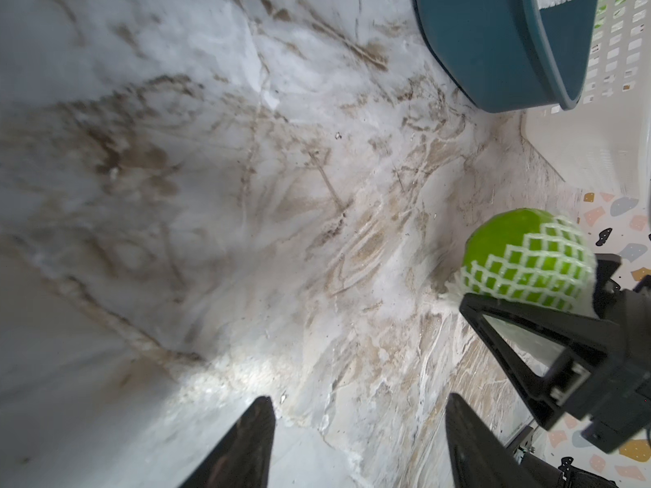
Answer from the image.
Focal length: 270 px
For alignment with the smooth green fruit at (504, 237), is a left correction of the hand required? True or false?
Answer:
False
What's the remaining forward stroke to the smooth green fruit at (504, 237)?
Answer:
The smooth green fruit at (504, 237): 96 millimetres.
